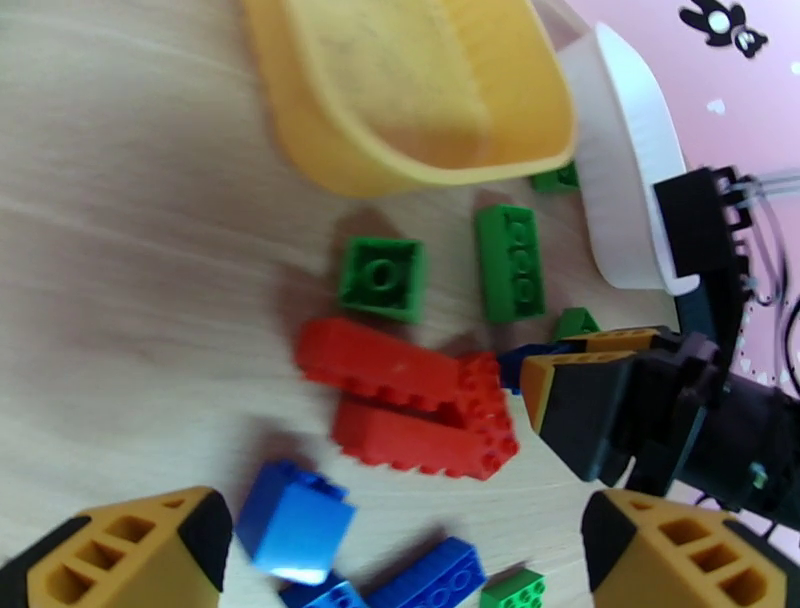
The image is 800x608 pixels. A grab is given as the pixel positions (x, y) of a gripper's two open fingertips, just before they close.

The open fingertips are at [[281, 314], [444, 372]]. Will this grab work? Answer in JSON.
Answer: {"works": true}

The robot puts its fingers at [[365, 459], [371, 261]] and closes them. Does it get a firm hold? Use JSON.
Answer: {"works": false, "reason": "blocked"}

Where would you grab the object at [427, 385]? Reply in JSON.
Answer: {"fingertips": [[280, 367], [436, 343]]}

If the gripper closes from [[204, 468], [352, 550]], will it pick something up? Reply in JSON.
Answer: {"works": true}

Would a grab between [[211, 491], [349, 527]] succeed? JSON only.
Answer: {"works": true}

